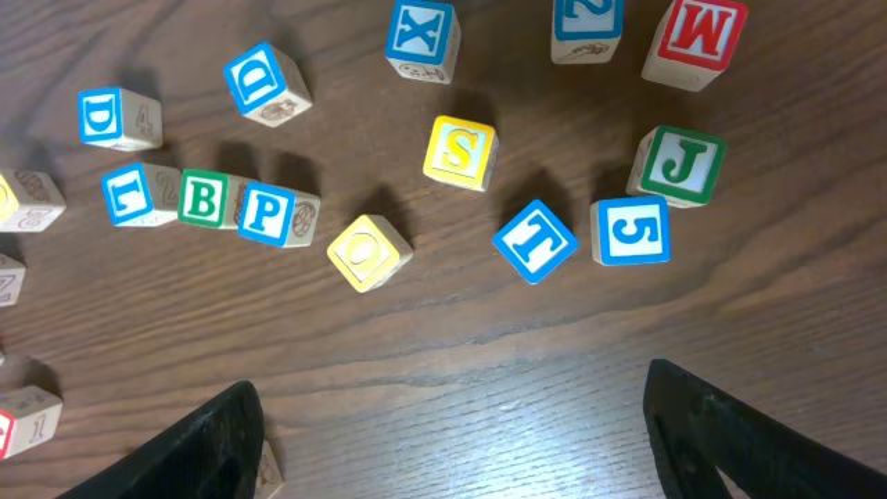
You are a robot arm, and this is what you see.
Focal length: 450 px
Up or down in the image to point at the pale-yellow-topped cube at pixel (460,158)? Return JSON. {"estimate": "up"}
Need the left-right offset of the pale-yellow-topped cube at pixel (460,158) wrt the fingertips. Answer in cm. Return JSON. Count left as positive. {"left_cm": -0.9}
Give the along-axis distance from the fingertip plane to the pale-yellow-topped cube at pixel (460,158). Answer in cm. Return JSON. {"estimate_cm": 14.4}
